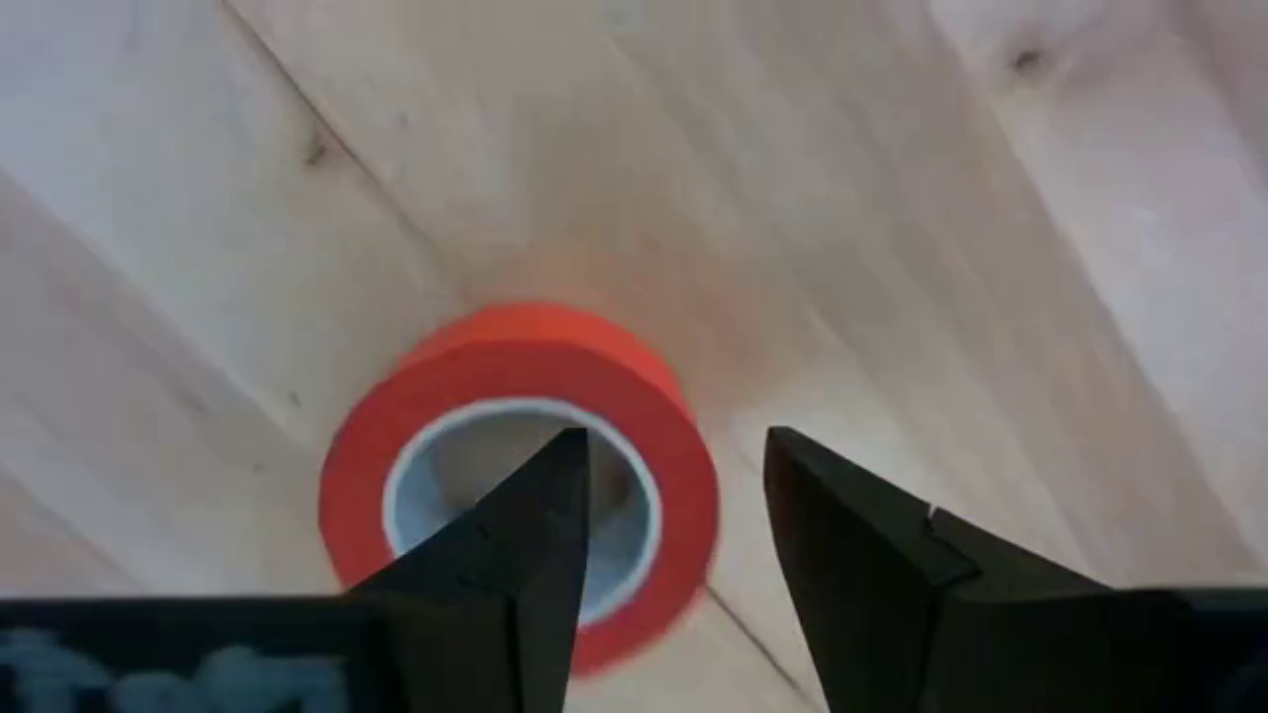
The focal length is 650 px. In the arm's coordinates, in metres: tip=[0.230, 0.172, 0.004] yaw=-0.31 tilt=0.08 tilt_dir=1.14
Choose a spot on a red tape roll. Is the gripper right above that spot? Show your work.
Red tape roll: at (535, 349)
Where the gripper would land: (693, 462)
Gap right in the image ≈ -0.023 m
Gap up in the image ≈ 0.024 m
Image right, in the arm's axes = (cos(yaw), sin(yaw)) = (cos(-0.31), sin(-0.31)) = (0.952, -0.305)
Image up, in the arm's axes = (-sin(yaw), cos(yaw)) = (0.305, 0.952)
Move = gap right · image right + gap up · image up = -0.023 · (0.952, -0.305) + 0.024 · (0.305, 0.952) = (-0.015, 0.030) m
Target = tip + move = (0.230, 0.172) + (-0.015, 0.030) = (0.215, 0.202) m
Length of the move = √((-0.015)² + 0.030²) = 0.034 m
Lined up (within 0.02 m)? 0.034 ≥ 0.02, so no
